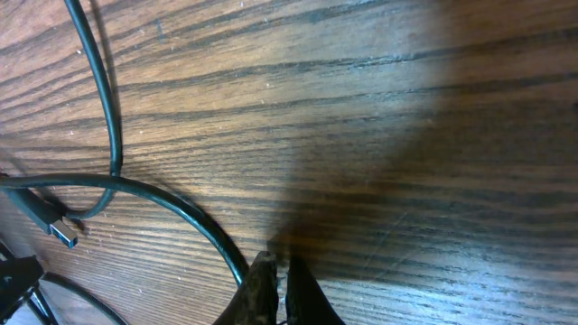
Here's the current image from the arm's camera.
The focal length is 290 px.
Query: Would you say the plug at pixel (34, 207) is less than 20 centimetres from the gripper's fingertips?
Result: yes
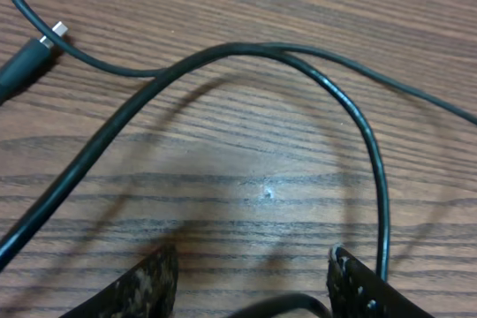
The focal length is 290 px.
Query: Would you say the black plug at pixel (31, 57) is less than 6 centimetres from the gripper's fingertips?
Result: no
